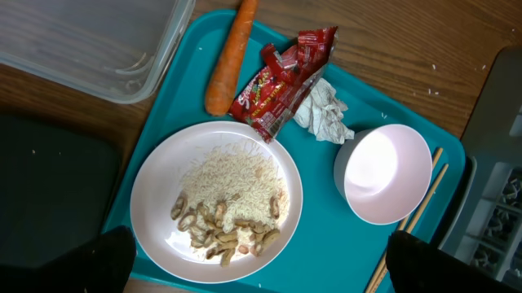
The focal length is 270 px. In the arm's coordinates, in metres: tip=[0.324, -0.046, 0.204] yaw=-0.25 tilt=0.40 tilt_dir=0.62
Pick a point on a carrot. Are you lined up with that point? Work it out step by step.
Carrot: pixel (220, 89)
Where the gripper would land: (211, 150)
Error right in the image ≈ 0.008 m
Error up in the image ≈ 0.064 m
Image right, in the arm's axes = (cos(yaw), sin(yaw)) = (cos(-0.25), sin(-0.25)) = (0.969, -0.247)
Image up, in the arm's axes = (-sin(yaw), cos(yaw)) = (0.247, 0.969)
Move = error right × image right + error up × image up = 0.008 × (0.969, -0.247) + 0.064 × (0.247, 0.969) = (0.024, 0.060) m
Goal = tip + move = (0.324, -0.046) + (0.024, 0.060) = (0.348, 0.014) m
Length of the move = √(0.024² + 0.060²) = 0.065 m
Lined up (within 0.02 m)? 0.065 ≥ 0.02, so no
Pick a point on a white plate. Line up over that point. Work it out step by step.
White plate: pixel (157, 188)
Where the gripper would land: (211, 150)
Error right in the image ≈ -0.057 m
Error up in the image ≈ -0.038 m
Image right, in the arm's axes = (cos(yaw), sin(yaw)) = (cos(-0.25), sin(-0.25)) = (0.969, -0.247)
Image up, in the arm's axes = (-sin(yaw), cos(yaw)) = (0.247, 0.969)
Move = error right × image right + error up × image up = -0.057 × (0.969, -0.247) + (-0.038) × (0.247, 0.969) = (-0.065, -0.023) m
Goal = tip + move = (0.324, -0.046) + (-0.065, -0.023) = (0.259, -0.069) m
Length of the move = √((-0.065)² + (-0.023)²) = 0.069 m
Lined up before moving (within 0.02 m)? 0.069 ≥ 0.02, so no
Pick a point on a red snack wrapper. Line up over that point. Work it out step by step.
Red snack wrapper: pixel (265, 106)
Where the gripper would land: (211, 150)
Error right in the image ≈ 0.057 m
Error up in the image ≈ 0.049 m
Image right, in the arm's axes = (cos(yaw), sin(yaw)) = (cos(-0.25), sin(-0.25)) = (0.969, -0.247)
Image up, in the arm's axes = (-sin(yaw), cos(yaw)) = (0.247, 0.969)
Move = error right × image right + error up × image up = 0.057 × (0.969, -0.247) + 0.049 × (0.247, 0.969) = (0.067, 0.033) m
Goal = tip + move = (0.324, -0.046) + (0.067, 0.033) = (0.391, -0.013) m
Length of the move = √(0.067² + 0.033²) = 0.075 m
Lined up before moving (within 0.02 m)? 0.075 ≥ 0.02, so no
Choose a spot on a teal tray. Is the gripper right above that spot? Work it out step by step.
Teal tray: pixel (316, 267)
Where the gripper would land: (211, 150)
Error right in the image ≈ 0.137 m
Error up in the image ≈ -0.165 m
Image right, in the arm's axes = (cos(yaw), sin(yaw)) = (cos(-0.25), sin(-0.25)) = (0.969, -0.247)
Image up, in the arm's axes = (-sin(yaw), cos(yaw)) = (0.247, 0.969)
Move = error right × image right + error up × image up = 0.137 × (0.969, -0.247) + (-0.165) × (0.247, 0.969) = (0.092, -0.194) m
Goal = tip + move = (0.324, -0.046) + (0.092, -0.194) = (0.416, -0.240) m
Length of the move = √(0.092² + (-0.194)²) = 0.215 m
Lined up (within 0.02 m)? 0.215 ≥ 0.02, so no
